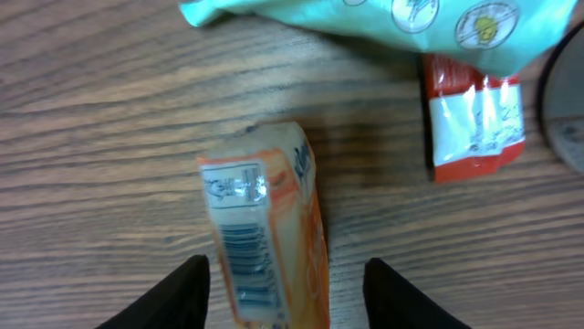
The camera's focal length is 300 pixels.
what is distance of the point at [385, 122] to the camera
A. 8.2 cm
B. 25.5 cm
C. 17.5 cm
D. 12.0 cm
D. 12.0 cm
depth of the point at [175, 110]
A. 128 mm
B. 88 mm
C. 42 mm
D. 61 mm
A. 128 mm
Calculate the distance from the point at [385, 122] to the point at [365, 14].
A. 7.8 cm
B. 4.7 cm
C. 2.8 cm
B. 4.7 cm
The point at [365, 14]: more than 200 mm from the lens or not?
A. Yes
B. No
B. No
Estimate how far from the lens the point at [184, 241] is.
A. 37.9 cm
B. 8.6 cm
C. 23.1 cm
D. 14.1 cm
D. 14.1 cm
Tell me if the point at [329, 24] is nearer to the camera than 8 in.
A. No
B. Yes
B. Yes
